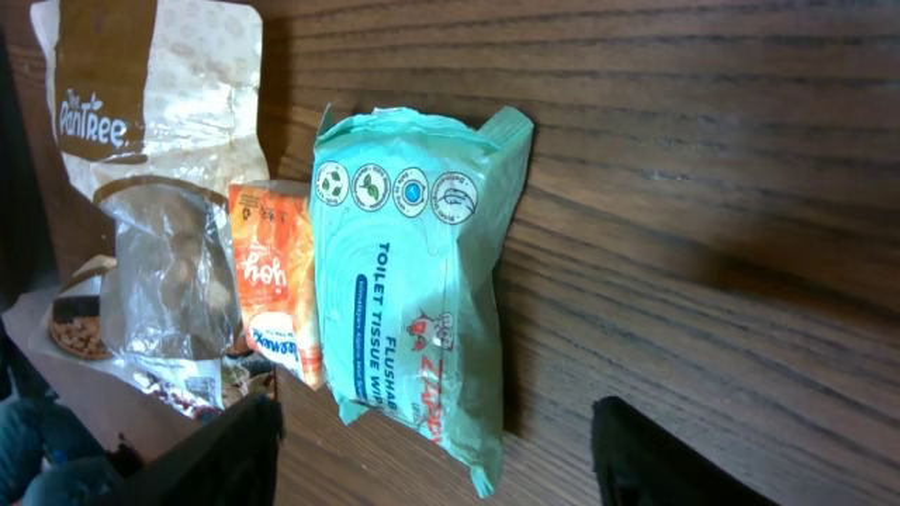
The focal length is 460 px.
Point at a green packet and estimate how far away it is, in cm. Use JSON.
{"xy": [416, 176], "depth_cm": 12.8}
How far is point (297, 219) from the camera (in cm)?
16.0
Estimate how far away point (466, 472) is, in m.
0.180
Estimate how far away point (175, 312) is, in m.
0.212
